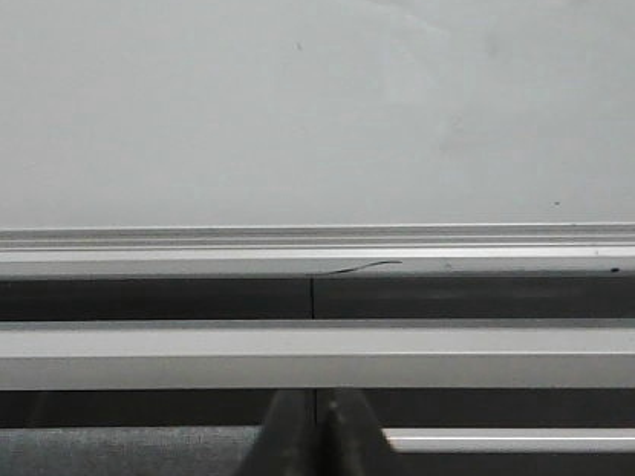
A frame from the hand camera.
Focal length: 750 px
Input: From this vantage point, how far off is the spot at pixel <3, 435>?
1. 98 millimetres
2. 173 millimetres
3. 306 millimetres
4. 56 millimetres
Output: 3. 306 millimetres
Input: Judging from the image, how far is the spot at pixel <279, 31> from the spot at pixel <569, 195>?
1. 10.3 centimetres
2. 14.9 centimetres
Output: 1. 10.3 centimetres
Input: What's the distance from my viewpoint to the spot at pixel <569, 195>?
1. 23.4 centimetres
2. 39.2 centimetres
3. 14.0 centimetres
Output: 1. 23.4 centimetres
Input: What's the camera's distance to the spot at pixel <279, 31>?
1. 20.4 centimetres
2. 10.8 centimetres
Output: 1. 20.4 centimetres
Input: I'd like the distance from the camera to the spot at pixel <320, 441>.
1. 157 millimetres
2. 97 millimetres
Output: 2. 97 millimetres
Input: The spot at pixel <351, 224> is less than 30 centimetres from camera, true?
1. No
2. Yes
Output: 2. Yes
